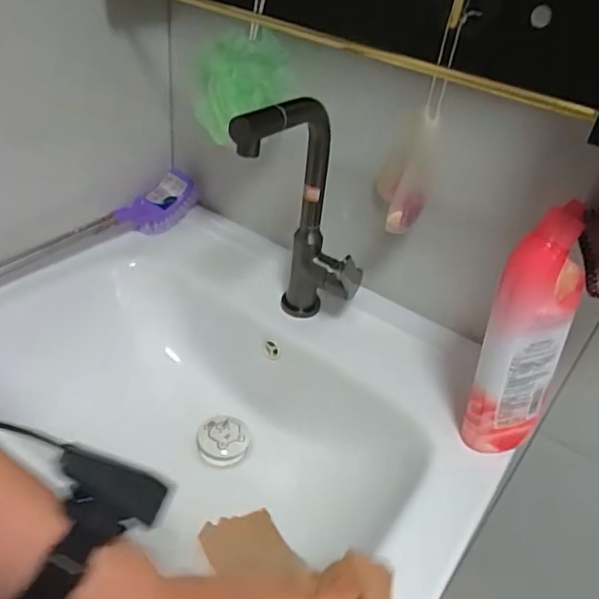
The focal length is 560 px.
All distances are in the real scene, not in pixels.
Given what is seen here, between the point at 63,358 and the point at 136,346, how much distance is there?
89 mm

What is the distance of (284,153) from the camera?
770 millimetres

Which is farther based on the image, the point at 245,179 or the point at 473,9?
the point at 245,179

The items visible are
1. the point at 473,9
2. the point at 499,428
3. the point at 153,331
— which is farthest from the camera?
the point at 153,331

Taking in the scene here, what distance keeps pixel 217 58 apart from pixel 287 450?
18.42 inches

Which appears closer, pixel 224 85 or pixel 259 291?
pixel 224 85

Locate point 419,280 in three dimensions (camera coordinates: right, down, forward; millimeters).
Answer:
(152, -24, 703)

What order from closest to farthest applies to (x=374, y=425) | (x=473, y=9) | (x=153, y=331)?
1. (x=473, y=9)
2. (x=374, y=425)
3. (x=153, y=331)

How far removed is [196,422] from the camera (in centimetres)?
71.8

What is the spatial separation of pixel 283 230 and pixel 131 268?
0.757ft

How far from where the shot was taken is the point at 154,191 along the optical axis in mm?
839

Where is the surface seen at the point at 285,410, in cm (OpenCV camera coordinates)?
(-1.9, 14.3, 72.0)

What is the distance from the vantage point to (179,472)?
0.691m

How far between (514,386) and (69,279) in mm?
555

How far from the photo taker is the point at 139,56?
2.440ft

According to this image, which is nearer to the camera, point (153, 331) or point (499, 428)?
point (499, 428)

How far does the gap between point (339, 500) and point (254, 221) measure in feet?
1.417

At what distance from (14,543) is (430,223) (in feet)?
1.711

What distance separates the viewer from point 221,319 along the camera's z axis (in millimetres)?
754

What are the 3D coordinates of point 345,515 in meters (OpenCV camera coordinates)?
(0.052, 0.243, 0.626)

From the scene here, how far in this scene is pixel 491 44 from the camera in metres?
0.518

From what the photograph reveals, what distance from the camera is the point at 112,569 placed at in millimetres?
334

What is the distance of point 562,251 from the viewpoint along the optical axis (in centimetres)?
44.7
